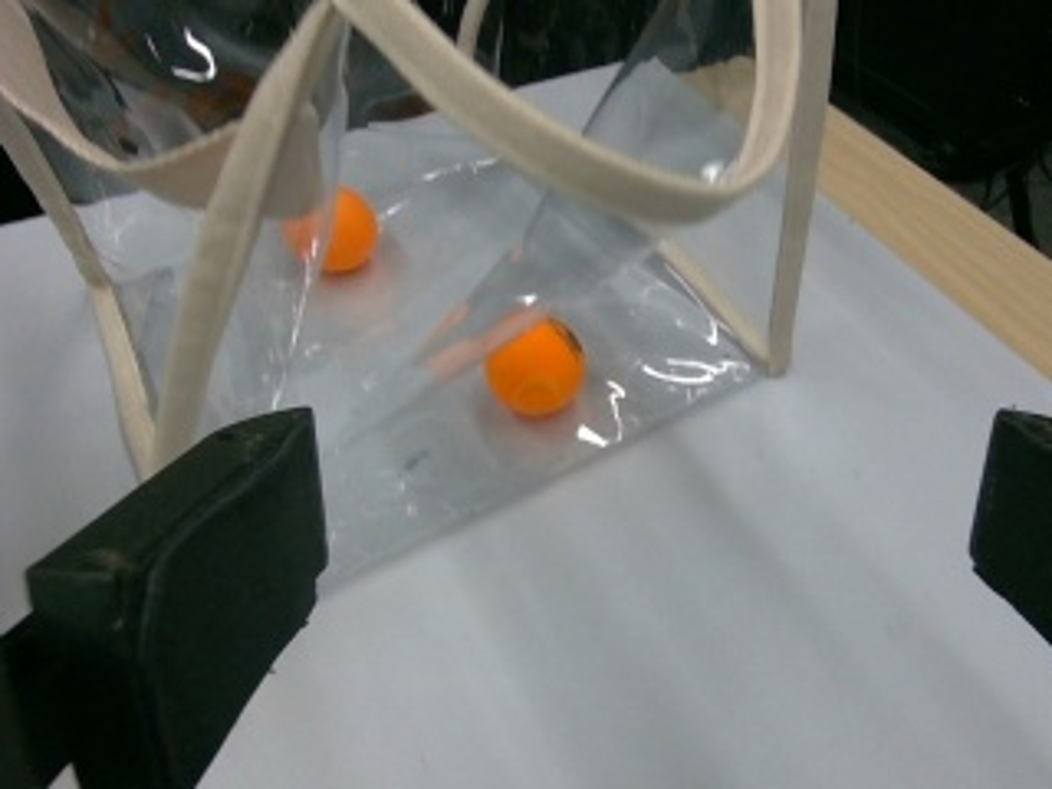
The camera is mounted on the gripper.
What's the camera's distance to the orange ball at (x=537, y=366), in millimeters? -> 272 mm
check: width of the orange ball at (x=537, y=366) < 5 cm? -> Yes
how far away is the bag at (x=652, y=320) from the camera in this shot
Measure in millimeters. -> 334 mm
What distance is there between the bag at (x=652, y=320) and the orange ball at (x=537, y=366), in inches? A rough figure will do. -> 3 in
